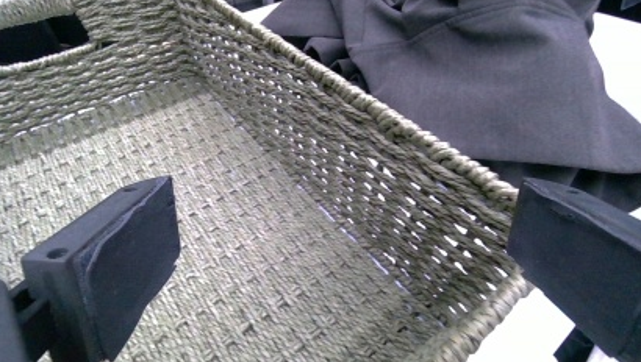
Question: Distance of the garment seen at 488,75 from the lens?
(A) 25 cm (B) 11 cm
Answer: A

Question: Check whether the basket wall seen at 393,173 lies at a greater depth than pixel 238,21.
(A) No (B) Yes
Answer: A

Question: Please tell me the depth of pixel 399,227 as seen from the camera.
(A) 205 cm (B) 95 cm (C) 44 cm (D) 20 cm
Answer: D

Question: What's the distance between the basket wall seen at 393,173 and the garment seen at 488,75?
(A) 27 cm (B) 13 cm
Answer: B

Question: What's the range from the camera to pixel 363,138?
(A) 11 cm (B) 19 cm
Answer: B

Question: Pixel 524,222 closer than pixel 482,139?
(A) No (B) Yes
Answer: B

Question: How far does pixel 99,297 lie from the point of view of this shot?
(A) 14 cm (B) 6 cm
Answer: B

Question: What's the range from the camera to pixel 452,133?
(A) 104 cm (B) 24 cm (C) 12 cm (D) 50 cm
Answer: B

